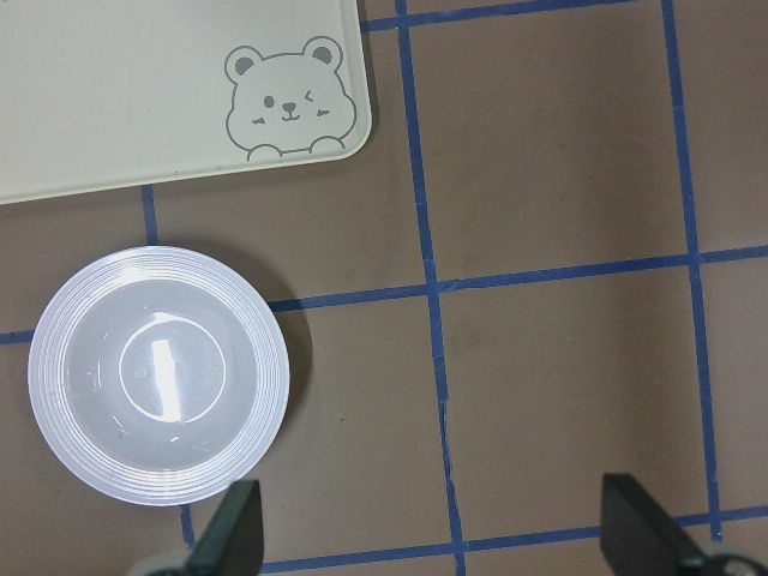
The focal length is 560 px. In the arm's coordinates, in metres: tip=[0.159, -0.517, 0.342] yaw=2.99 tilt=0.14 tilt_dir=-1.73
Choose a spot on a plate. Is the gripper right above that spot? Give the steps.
Plate: pixel (159, 357)
Going straight down, the gripper lands at: (401, 363)
Gap right in the image ≈ -0.216 m
Gap up in the image ≈ 0.010 m
Image right, in the arm's axes = (cos(yaw), sin(yaw)) = (cos(2.99), sin(2.99)) = (-0.989, 0.151)
Image up, in the arm's axes = (-sin(yaw), cos(yaw)) = (-0.151, -0.989)
Move = gap right × image right + gap up × image up = -0.216 × (-0.989, 0.151) + 0.010 × (-0.151, -0.989) = (0.212, -0.043) m
Target = tip + move = (0.159, -0.517) + (0.212, -0.043) = (0.371, -0.560) m
Length of the move = √(0.212² + (-0.043)²) = 0.216 m
Lined up (within 0.02 m)? 0.216 ≥ 0.02, so no
